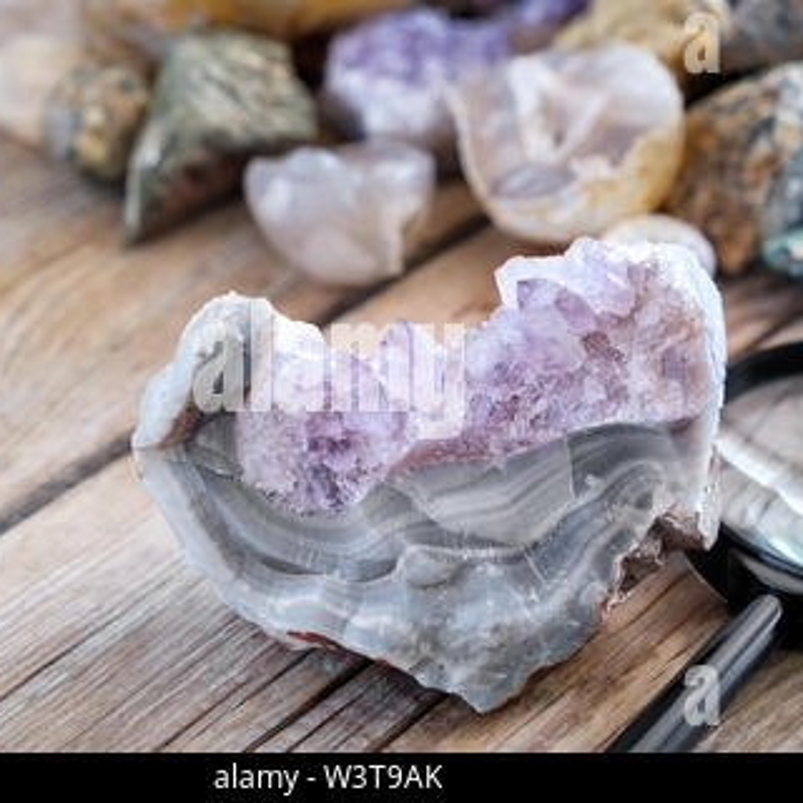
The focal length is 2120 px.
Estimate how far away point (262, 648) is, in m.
0.299
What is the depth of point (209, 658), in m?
0.299
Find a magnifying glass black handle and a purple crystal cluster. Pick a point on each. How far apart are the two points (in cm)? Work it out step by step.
Magnifying glass black handle: pixel (703, 683), depth ≈ 27.4 cm
Purple crystal cluster: pixel (498, 375), depth ≈ 27.4 cm
Offset in the image plane ≈ 4.8 cm
Depth offset = 27.4 - 27.4 = 0.0 cm
Distance = sqrt(offset in the image plane^2 + depth offset^2) = sqrt(4.8^2 + 0.0^2) = 4.8 cm
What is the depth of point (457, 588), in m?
0.281
